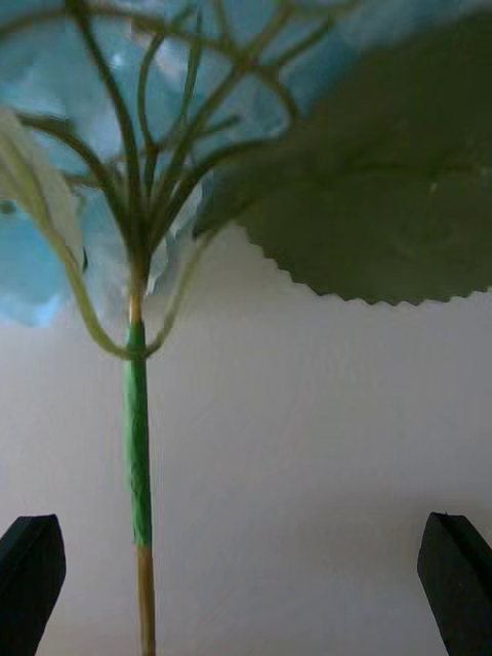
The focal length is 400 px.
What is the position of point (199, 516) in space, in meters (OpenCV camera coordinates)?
(-0.013, 0.055, 0.116)

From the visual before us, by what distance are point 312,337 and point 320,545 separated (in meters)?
0.057

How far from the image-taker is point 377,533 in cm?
10.7

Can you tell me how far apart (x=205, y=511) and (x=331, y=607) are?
42 mm

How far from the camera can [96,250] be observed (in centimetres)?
12.6

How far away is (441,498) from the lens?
4.13 inches

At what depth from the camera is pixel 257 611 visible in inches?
4.34

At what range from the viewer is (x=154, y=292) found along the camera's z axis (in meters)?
0.127

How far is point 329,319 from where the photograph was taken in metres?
0.116

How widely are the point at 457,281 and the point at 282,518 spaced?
0.268 feet

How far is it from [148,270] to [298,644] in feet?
0.375

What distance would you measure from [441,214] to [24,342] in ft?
0.443

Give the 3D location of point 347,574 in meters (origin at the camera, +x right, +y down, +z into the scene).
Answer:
(0.028, 0.066, 0.107)

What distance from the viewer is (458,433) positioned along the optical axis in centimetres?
10.6

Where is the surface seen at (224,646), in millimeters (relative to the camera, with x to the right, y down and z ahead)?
(-5, 89, 111)

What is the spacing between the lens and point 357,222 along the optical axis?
0.115 m

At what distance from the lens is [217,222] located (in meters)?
0.125

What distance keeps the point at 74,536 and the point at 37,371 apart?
5.3cm
